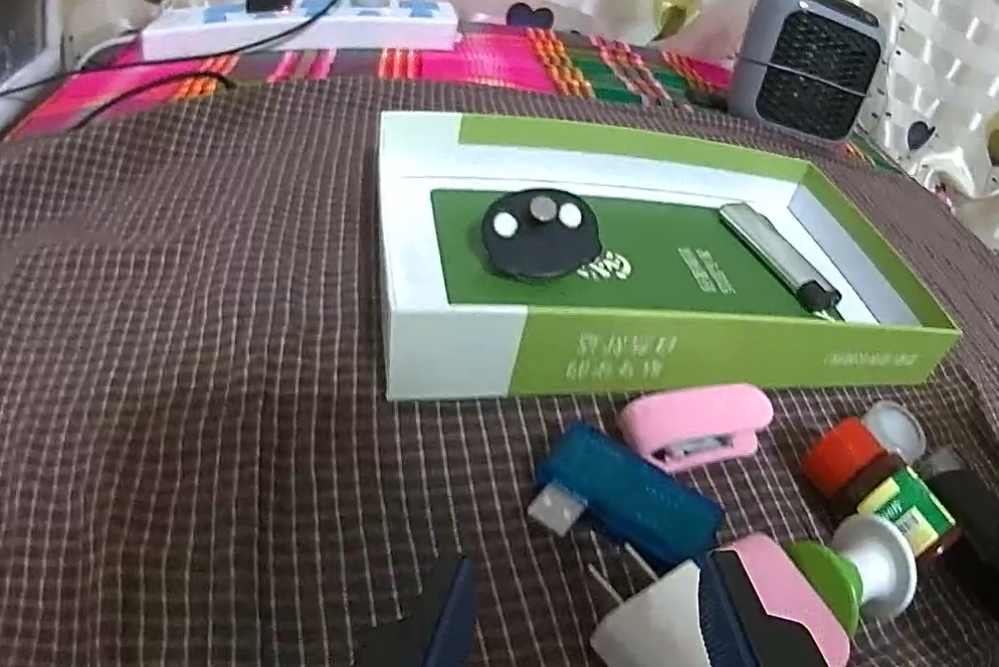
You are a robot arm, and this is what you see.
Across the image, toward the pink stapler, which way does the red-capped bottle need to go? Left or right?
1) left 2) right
1
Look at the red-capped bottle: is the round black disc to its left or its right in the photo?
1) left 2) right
1
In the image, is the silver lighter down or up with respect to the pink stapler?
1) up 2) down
1
